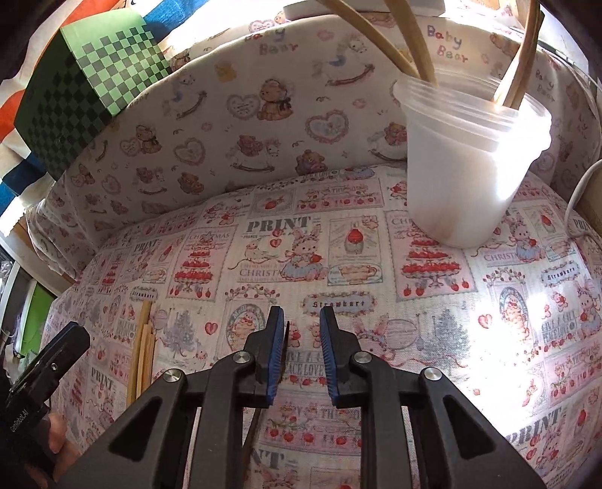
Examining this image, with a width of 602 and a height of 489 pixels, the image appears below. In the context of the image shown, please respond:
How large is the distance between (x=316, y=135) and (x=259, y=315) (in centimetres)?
15.0

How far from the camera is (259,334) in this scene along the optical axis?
0.313 feet

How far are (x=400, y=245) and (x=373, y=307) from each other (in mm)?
48

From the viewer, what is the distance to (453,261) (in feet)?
0.414

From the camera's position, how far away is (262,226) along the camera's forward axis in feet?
0.611

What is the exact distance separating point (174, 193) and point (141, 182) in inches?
1.79

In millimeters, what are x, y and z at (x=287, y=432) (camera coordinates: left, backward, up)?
(7, -96, -95)

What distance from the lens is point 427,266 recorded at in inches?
5.11

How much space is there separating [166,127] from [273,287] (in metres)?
0.174

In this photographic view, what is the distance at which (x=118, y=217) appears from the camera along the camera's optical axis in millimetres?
260

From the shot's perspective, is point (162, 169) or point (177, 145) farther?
point (162, 169)

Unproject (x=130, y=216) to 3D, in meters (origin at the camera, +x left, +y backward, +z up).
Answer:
(0.240, -0.258, 0.053)

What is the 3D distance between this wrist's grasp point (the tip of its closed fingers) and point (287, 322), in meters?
0.012

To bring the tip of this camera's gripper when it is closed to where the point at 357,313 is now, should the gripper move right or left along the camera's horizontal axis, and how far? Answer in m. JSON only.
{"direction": "right", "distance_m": 0.032}

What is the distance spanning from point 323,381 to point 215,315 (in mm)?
86

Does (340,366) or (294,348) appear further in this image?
(294,348)

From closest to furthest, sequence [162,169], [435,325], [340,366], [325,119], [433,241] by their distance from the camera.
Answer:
[340,366], [435,325], [433,241], [325,119], [162,169]

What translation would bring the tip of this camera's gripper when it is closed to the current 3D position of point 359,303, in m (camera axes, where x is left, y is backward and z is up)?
(-0.033, -0.002, 0.007)

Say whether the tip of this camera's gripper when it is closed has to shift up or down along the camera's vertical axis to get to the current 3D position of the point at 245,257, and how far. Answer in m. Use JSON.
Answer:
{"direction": "up", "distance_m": 0.034}

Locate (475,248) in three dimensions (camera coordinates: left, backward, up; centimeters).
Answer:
(-12.0, -12.6, 0.4)

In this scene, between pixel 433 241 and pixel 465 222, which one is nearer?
pixel 465 222

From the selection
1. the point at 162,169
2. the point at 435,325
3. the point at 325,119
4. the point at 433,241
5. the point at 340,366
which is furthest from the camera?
the point at 162,169

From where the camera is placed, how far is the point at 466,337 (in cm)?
9.8

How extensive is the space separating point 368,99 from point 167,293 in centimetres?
22.8

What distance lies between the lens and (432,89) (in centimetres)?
6.8

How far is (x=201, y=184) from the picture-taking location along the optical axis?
8.84 inches

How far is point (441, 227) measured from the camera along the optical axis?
129mm
